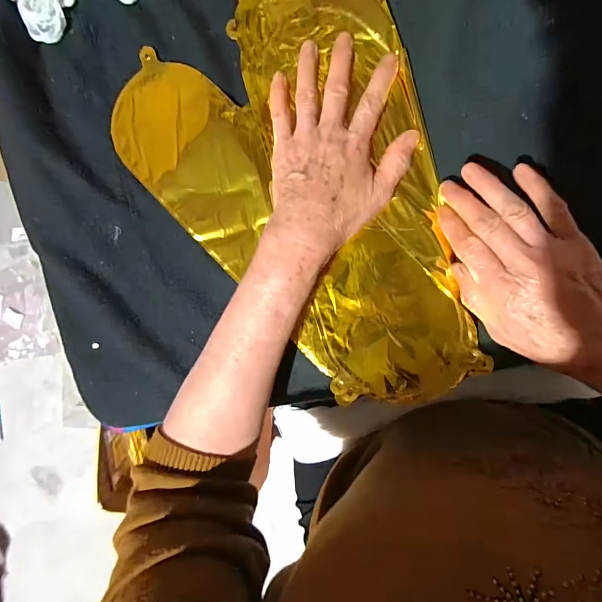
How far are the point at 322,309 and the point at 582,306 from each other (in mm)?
190

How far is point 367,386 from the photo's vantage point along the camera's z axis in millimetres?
342

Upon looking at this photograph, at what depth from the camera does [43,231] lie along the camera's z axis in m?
0.377

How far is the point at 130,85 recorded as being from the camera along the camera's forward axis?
352mm

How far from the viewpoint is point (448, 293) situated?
0.329 metres

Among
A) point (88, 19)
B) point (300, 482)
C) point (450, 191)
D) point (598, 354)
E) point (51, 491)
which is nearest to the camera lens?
point (598, 354)

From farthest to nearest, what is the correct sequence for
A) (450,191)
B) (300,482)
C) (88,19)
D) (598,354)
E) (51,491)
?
(51,491) → (300,482) → (88,19) → (450,191) → (598,354)

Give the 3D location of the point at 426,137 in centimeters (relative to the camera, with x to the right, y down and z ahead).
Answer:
(10.6, -13.9, 31.9)

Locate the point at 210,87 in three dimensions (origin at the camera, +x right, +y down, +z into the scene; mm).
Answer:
(-82, -192, 336)

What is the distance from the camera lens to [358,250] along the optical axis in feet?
1.115

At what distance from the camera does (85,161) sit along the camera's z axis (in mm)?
368

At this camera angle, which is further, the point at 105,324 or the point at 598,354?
the point at 105,324

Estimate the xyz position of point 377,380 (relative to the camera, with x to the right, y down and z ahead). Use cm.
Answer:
(6.5, 6.5, 34.2)

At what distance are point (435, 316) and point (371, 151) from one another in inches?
5.97

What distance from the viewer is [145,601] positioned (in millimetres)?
243

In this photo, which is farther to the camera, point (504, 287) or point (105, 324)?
point (105, 324)

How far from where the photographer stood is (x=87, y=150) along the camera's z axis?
36.5 cm

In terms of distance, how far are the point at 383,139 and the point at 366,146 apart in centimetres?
2.4

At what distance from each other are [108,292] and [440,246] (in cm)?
30.9

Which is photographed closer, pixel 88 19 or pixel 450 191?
pixel 450 191

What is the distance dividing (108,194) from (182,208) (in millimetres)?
79

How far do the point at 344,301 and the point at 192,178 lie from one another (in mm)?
176

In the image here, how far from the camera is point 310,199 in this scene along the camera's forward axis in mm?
300
